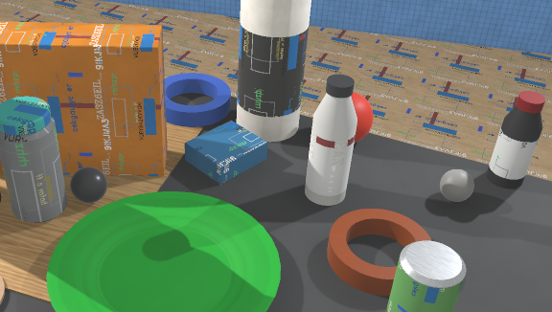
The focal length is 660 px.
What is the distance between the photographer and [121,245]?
71.4 centimetres

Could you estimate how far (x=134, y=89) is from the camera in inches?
29.53

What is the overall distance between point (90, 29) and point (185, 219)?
0.24m

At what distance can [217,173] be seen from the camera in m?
0.82

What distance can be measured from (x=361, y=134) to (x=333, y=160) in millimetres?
133

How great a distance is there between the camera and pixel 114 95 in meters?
0.75

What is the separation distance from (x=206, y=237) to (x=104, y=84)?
8.19 inches

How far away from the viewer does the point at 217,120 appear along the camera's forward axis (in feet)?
3.06

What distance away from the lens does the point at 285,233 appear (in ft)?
2.49

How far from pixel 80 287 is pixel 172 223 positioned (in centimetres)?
13.4

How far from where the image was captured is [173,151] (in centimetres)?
87.0

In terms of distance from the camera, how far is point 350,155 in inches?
30.50

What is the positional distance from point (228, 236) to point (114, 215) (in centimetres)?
13.2

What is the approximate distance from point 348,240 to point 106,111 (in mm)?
315

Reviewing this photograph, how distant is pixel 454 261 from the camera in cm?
54.6

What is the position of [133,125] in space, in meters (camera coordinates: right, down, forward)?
(-0.168, -0.036, 0.779)

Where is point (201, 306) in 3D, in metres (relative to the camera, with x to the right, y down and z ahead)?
(-0.074, 0.150, 0.652)

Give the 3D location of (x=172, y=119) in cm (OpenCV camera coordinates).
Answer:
(-14.3, -5.1, 91.7)
